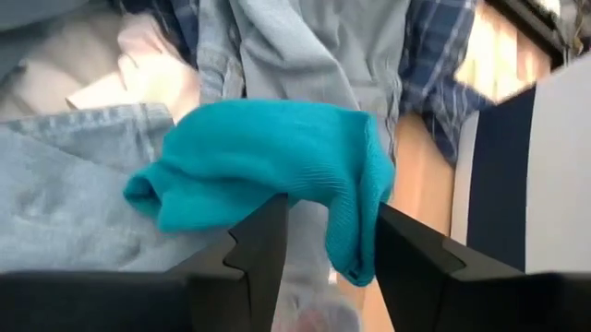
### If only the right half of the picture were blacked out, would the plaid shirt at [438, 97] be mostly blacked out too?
yes

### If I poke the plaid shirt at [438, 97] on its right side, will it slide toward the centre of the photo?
yes

